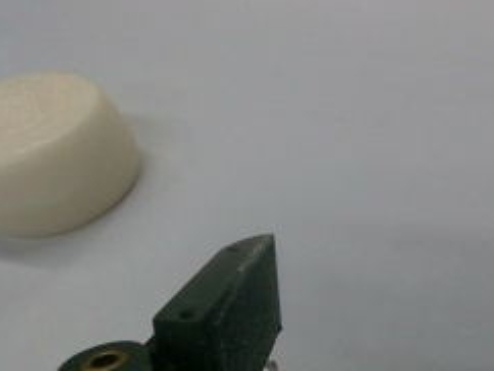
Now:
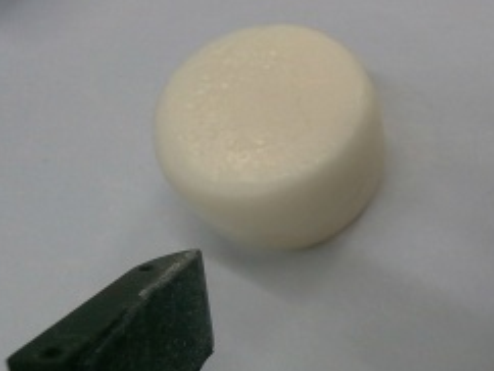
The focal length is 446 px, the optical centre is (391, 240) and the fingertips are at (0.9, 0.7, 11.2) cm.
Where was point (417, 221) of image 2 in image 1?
[169, 196]
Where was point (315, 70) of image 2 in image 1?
[57, 90]
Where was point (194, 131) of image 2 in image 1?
out of view
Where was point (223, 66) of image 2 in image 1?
out of view
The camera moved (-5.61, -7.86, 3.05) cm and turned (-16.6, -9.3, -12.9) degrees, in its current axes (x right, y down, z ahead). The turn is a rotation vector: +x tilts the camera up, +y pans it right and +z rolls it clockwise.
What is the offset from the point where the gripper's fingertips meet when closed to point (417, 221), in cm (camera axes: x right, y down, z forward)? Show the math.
Same point in image 1: (169, 196)
Lens distortion: small
With the camera's turn undone = (169, 196) rotated by (16.6, 9.3, 12.9) degrees = (268, 23)
Disparity in y = 23 - 221 = -198 px
Pixels from centre = 23 - 240 = -217 px
Depth = (focal length · move down - pixels from centre · move ahead) / disparity = (446 · (-7.86) - (-217) · 3.05) / (-198) = (-3505.56 - (-661.85)) / (-198) = -2843.71 / (-198) = 14.4 cm
Right of the camera = (x - centre x) · depth / focal length = (417 - 391) · 14.4 / 446 = 0.8 cm
Down from the camera = (y - centre y) · depth / focal length = (221 - 240) · 14.4 / 446 = -0.6 cm
From the fingertips = (right, down, depth) - fingertips = (0.8, -0.6, 14.4) - (0.9, 0.7, 11.2) = (-0.1, -1.3, 3.2) cm
Between the fingers? no
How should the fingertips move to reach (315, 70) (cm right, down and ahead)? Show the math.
Same point in image 1: (57, 90)
Lens distortion: small
With the camera's turn undone = (57, 90) rotated by (16.6, 9.3, 12.9) degrees = (170, -121)
Disparity in y = -121 - 70 = -191 px
Pixels from centre = -121 - 240 = -361 px
Depth = (focal length · move down - pixels from centre · move ahead) / disparity = (446 · (-7.86) - (-361) · 3.05) / (-191) = (-3505.56 - (-1101.05)) / (-191) = -2404.51 / (-191) = 12.6 cm
Right of the camera = (x - centre x) · depth / focal length = (315 - 391) · 12.6 / 446 = -2.1 cm
Down from the camera = (y - centre y) · depth / focal length = (70 - 240) · 12.6 / 446 = -4.8 cm
From the fingertips = (right, down, depth) - fingertips = (-2.1, -4.8, 12.6) - (0.9, 0.7, 11.2) = (-3.0, -5.5, 1.4) cm
Between the fingers? no
